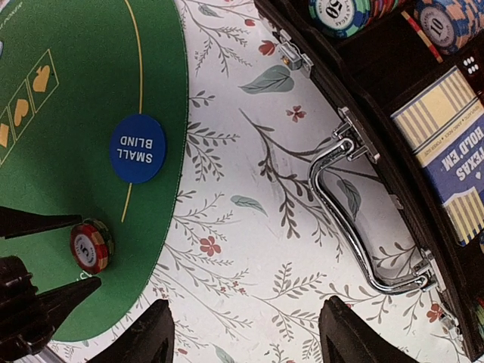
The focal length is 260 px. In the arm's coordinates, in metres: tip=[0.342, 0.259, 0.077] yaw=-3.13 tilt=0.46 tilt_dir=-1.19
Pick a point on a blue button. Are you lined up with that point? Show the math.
Blue button: at (138, 140)
Going straight down, the gripper lands at: (264, 259)
Error right in the image ≈ -0.084 m
Error up in the image ≈ 0.080 m
Image right, in the arm's axes = (cos(yaw), sin(yaw)) = (cos(-3.13), sin(-3.13)) = (-1.000, -0.012)
Image up, in the arm's axes = (-sin(yaw), cos(yaw)) = (0.012, -1.000)
Move = error right × image right + error up × image up = -0.084 × (-1.000, -0.012) + 0.080 × (0.012, -1.000) = (0.085, -0.079) m
New position = tip + move = (0.342, 0.259) + (0.085, -0.079) = (0.427, 0.180) m
Length of the move = √(0.085² + (-0.079)²) = 0.116 m
Lined up (within 0.02 m)? 0.116 ≥ 0.02, so no
